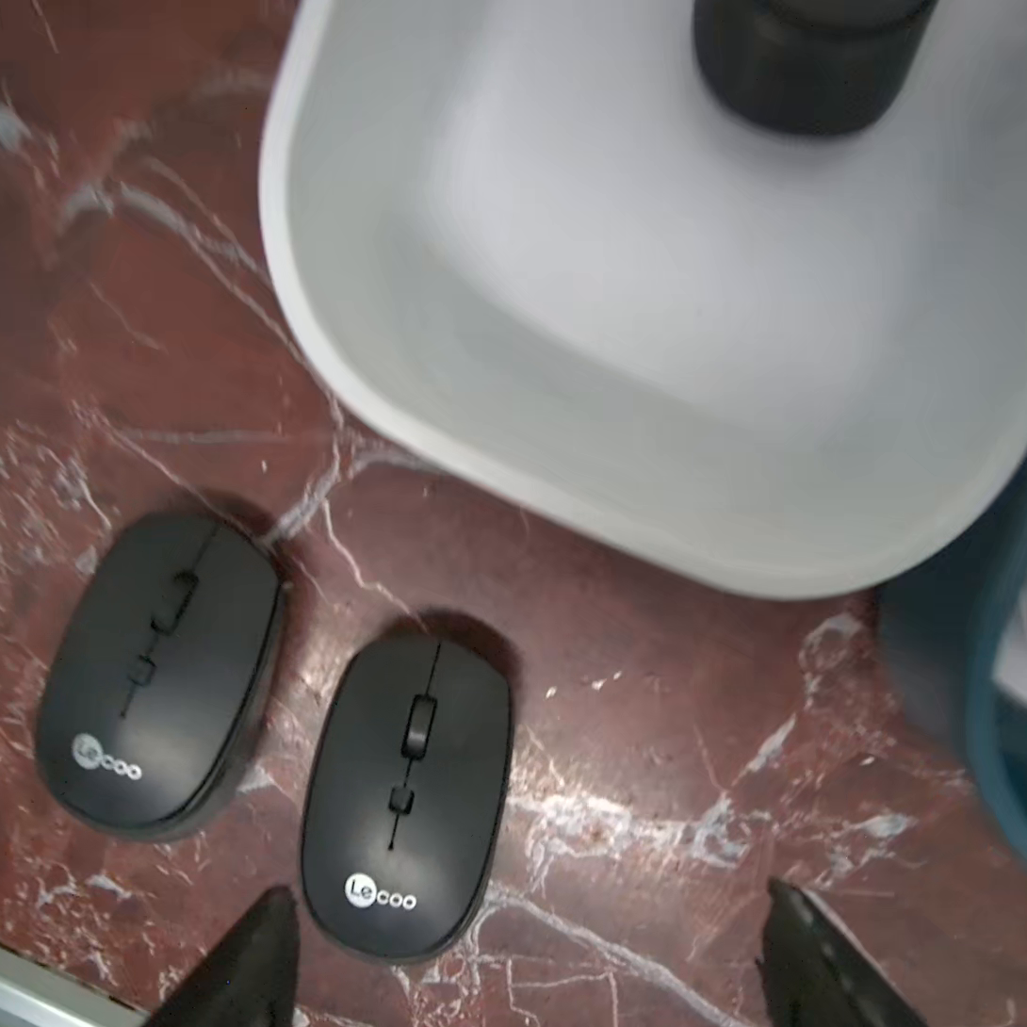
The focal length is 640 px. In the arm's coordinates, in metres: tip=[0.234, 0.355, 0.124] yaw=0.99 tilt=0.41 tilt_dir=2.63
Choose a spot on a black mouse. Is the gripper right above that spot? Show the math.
Black mouse: pixel (414, 751)
Spot straight below the gripper: (543, 708)
Offset right in the picture ≈ -0.037 m
Offset up in the picture ≈ -0.005 m
Picture right, in the arm's axes = (cos(yaw), sin(yaw)) = (cos(0.99), sin(0.99)) = (0.549, 0.836)
Picture up, in the arm's axes = (-sin(yaw), cos(yaw)) = (-0.836, 0.549)
Move = offset right * picture right + offset up * picture up = -0.037 * (0.549, 0.836) + (-0.005) * (-0.836, 0.549) = (-0.016, -0.034) m
Target = tip + move = (0.234, 0.355) + (-0.016, -0.034) = (0.218, 0.321) m
Distance to move = sqrt((-0.016)^2 + (-0.034)^2) = 0.038 m
Lined up (within 0.02 m)? 0.038 >= 0.02, so no
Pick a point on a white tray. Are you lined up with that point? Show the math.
White tray: pixel (727, 339)
Spot straight below the gripper: (543, 708)
Offset right in the picture ≈ 0.054 m
Offset up in the picture ≈ 0.107 m
Picture right, in the arm's axes = (cos(yaw), sin(yaw)) = (cos(0.99), sin(0.99)) = (0.549, 0.836)
Picture up, in the arm's axes = (-sin(yaw), cos(yaw)) = (-0.836, 0.549)
Move = offset right * picture right + offset up * picture up = 0.054 * (0.549, 0.836) + 0.107 * (-0.836, 0.549) = (-0.060, 0.104) m
Target = tip + move = (0.234, 0.355) + (-0.060, 0.104) = (0.174, 0.459) m
Distance to move = sqrt((-0.060)^2 + 0.104^2) = 0.120 m
Lined up (within 0.02 m)? 0.120 >= 0.02, so no
